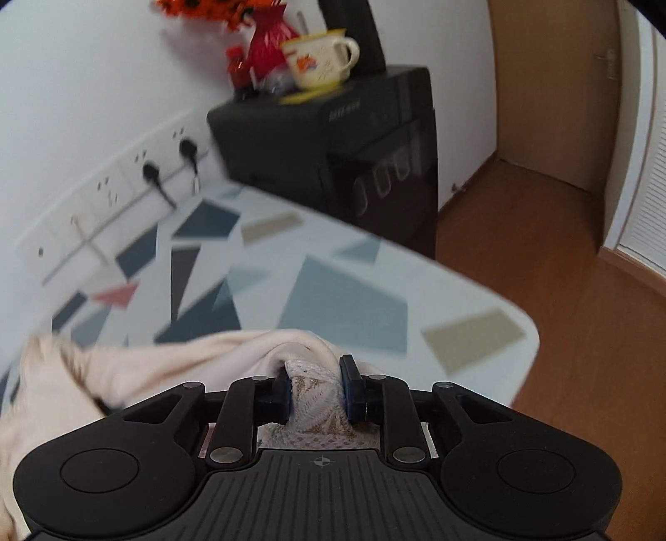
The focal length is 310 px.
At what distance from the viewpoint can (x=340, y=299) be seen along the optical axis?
30.2cm

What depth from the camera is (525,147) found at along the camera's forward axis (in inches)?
60.91

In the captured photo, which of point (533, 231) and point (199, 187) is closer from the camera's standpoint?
point (199, 187)

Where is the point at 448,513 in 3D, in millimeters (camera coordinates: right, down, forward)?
(22, 38, 39)

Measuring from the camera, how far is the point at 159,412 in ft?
0.24

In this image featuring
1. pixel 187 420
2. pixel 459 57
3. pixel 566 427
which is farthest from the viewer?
pixel 459 57

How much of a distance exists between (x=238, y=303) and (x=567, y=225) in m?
1.73

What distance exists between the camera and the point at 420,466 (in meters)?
0.05

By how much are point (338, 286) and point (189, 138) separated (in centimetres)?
43.4

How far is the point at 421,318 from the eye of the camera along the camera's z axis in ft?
0.87

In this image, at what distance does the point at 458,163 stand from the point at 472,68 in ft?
1.78

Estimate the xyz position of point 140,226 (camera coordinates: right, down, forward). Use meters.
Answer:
(-0.336, -0.121, 0.518)

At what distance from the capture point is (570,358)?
84.4cm

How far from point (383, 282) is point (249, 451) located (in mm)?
260

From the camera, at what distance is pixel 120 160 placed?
17.24 inches

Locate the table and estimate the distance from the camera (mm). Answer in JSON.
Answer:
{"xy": [346, 300], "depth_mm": 300}

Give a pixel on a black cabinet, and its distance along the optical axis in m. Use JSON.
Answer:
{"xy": [354, 146], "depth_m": 0.387}

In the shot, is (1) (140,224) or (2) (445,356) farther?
(1) (140,224)

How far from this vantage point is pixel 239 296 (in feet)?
1.12

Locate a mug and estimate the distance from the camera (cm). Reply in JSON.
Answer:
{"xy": [321, 58], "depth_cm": 33.9}
